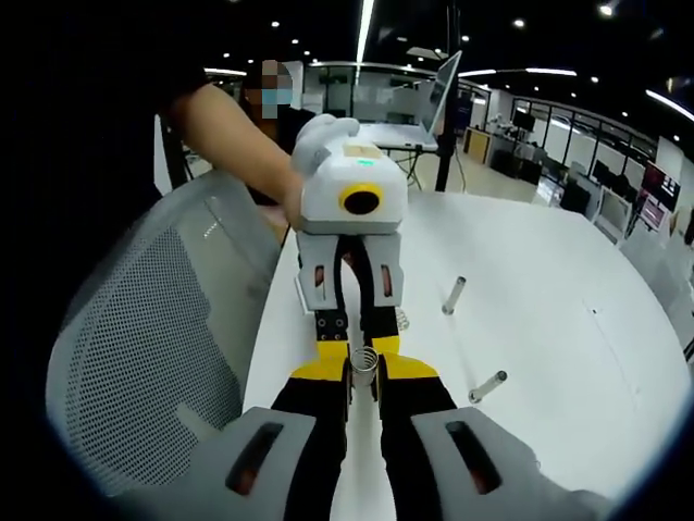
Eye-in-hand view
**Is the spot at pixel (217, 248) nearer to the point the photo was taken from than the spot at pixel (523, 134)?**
yes

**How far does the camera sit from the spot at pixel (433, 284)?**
0.32 m

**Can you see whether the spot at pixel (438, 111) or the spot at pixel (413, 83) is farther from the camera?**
the spot at pixel (413, 83)

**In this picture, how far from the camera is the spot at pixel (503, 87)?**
3.62 m

